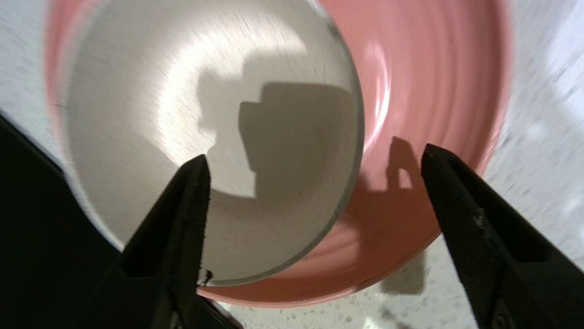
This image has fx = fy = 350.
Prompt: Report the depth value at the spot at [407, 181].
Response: The depth is 16.3 centimetres.

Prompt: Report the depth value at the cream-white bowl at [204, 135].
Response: The depth is 18.0 centimetres.

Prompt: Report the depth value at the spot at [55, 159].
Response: The depth is 21.6 centimetres.

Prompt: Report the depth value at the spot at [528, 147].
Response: The depth is 16.2 centimetres.

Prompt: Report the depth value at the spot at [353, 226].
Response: The depth is 17.4 centimetres.

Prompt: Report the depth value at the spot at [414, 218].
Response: The depth is 15.8 centimetres.

